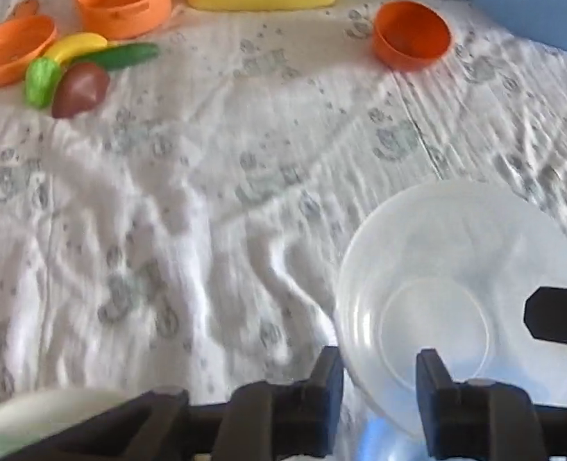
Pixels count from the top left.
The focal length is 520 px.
Determine whether the surface at x=317, y=236 is positioned at a distance of less than 57 cm from the camera.
A: No B: Yes
B
How much extra depth does the surface at x=14, y=146 have over the green dish at x=20, y=432?
A: 6.3 cm B: 13.0 cm
B
How do the surface at x=341, y=164 and the small orange bowl at x=412, y=37 compare, which is closer to the camera?
A: the surface at x=341, y=164 B: the small orange bowl at x=412, y=37
A
Report the depth difference of the orange toy pan at x=10, y=51 with respect to the surface at x=106, y=169.
A: 14.8 cm B: 8.1 cm
B
Can you tell how far the surface at x=156, y=89 is from the camera?
A: 38.4 cm B: 25.6 cm C: 17.0 cm D: 11.4 cm
A
Between the small orange bowl at x=412, y=37 and the surface at x=341, y=164, how far is it?
A: 7.4 cm B: 15.3 cm C: 31.9 cm
B
Assess if the surface at x=326, y=250 is at a larger distance from the camera than the surface at x=194, y=369.
A: Yes B: No
A
